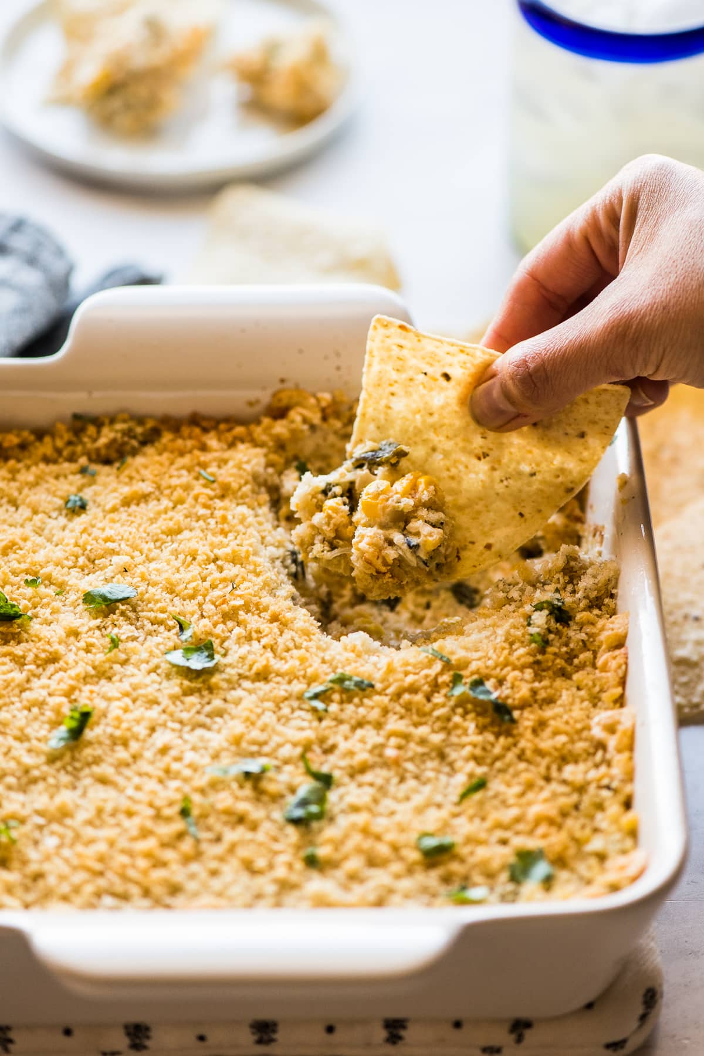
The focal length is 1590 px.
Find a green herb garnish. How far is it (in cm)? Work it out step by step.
Position in the image: (341, 683)
Endpoints: (303, 694), (372, 682)
Size in the image = sqrt((372 - 303)^2 + (694 - 682)^2) = 70 px
Actual size: about 2.2 cm
Distance = focal length * actual size / size in the image = 1590 * 2.2 / 70 = 50.0 cm
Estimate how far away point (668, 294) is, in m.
0.50
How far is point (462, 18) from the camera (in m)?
0.95
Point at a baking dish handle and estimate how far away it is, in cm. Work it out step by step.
Position in the image: (233, 947)
Endpoints: (34, 947), (452, 941)
Size in the image = sqrt((452 - 34)^2 + (947 - 941)^2) = 418 px
Actual size: about 11.3 cm
Distance = focal length * actual size / size in the image = 1590 * 11.3 / 418 = 43.0 cm
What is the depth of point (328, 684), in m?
0.50
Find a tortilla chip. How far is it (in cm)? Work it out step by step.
Position in the image: (470, 451)
Endpoints: (364, 362), (567, 500)
Size in the image = sqrt((567 - 364)^2 + (500 - 362)^2) = 245 px
Actual size: about 8.3 cm
Distance = focal length * actual size / size in the image = 1590 * 8.3 / 245 = 53.9 cm
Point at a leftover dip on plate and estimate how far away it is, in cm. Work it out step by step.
Position in the image: (290, 73)
Endpoints: (227, 66), (341, 75)
Size in the image = sqrt((341 - 227)^2 + (75 - 66)^2) = 114 px
Actual size: about 5.9 cm
Distance = focal length * actual size / size in the image = 1590 * 5.9 / 114 = 82.3 cm
